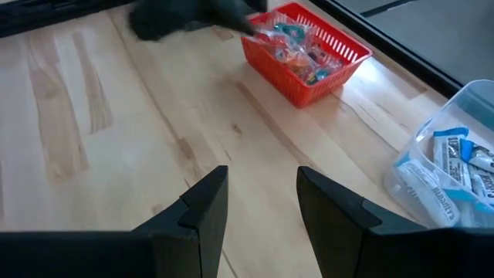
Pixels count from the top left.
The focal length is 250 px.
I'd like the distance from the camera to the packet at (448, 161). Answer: ~26.4 centimeters
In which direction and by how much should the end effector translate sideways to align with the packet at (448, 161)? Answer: right: 20.4 centimeters
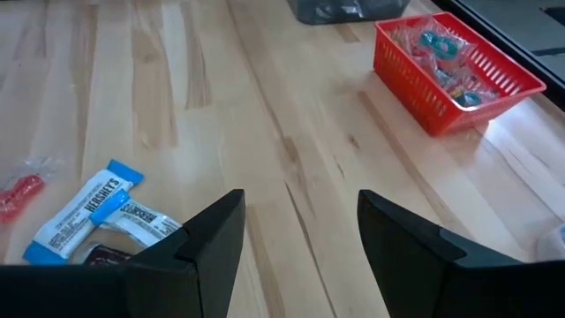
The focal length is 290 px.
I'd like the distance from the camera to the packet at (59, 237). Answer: ~21.2 centimeters
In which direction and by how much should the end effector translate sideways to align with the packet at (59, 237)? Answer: left: 17.5 centimeters
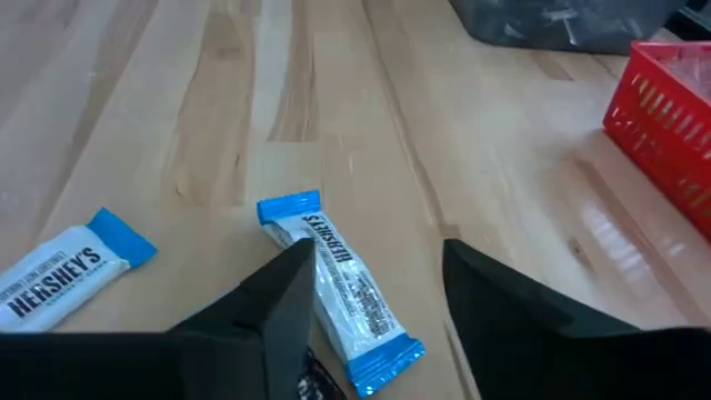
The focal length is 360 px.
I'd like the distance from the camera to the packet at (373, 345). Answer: ~13.5 centimeters
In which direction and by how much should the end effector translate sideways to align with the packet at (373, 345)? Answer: left: 0.3 centimeters
